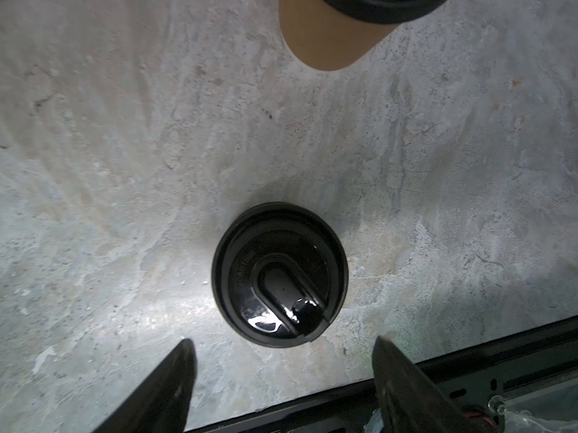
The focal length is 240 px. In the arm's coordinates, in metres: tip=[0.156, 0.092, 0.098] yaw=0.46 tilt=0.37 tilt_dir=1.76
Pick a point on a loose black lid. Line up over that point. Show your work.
Loose black lid: pixel (280, 273)
Going straight down, the gripper lands at: (272, 295)
Gap right in the image ~ 0.005 m
Gap up in the image ~ 0.012 m
Image right, in the arm's axes = (cos(yaw), sin(yaw)) = (cos(0.46), sin(0.46)) = (0.896, 0.444)
Image up, in the arm's axes = (-sin(yaw), cos(yaw)) = (-0.444, 0.896)
Move = gap right * image right + gap up * image up = 0.005 * (0.896, 0.444) + 0.012 * (-0.444, 0.896) = (-0.001, 0.013) m
New position = tip + move = (0.156, 0.092) + (-0.001, 0.013) = (0.155, 0.105) m
Length of the move = sqrt((-0.001)**2 + 0.013**2) = 0.013 m
Lined up before moving (within 0.02 m)? 0.013 < 0.02, so yes
